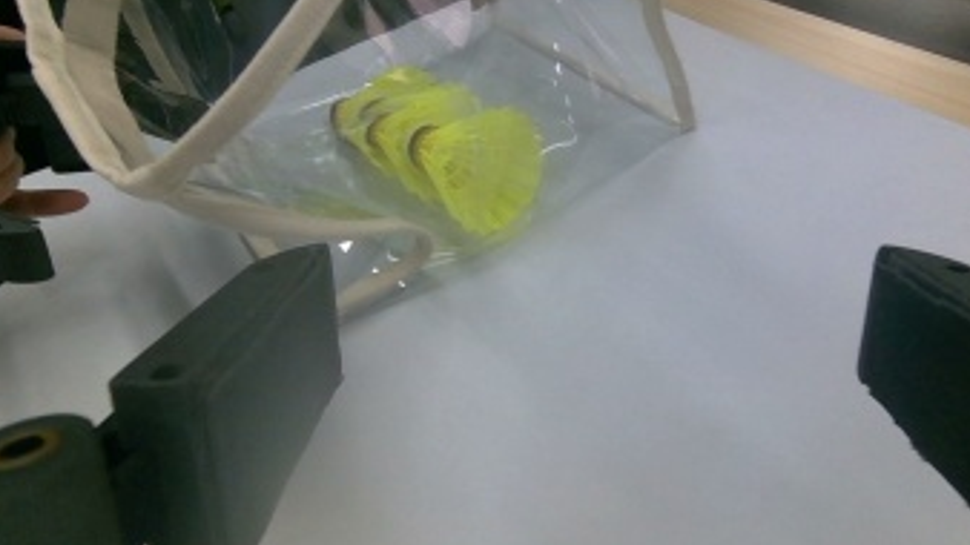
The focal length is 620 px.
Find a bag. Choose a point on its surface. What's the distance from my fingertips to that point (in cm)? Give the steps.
Where the fingertips would meet: pixel (590, 279), depth: about 11.2 cm
Bag: pixel (351, 67), depth: about 48.2 cm
Ahead = object depth - fingertip depth = 48.2 - 11.2 = 37.0 cm
Right of the fingertips: about -15.5 cm
Down from the fingertips: about -13.7 cm
Total distance = sqrt(ahead^2 + right^2 + down^2) = sqrt(37.0^2 + (-15.5)^2 + (-13.7)^2) = 42.4 cm
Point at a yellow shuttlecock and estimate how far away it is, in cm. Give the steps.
Location: (477, 153)
Edges: (439, 197), (536, 131)
Apparent size = sqrt((536 - 439)^2 + (197 - 131)^2) = 117 px
True size: about 6.1 cm
Depth = focal length * true size / apparent size = 620 * 6.1 / 117 = 32.3 cm
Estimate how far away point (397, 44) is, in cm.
50.0
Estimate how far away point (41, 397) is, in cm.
28.6
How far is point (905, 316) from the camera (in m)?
0.085
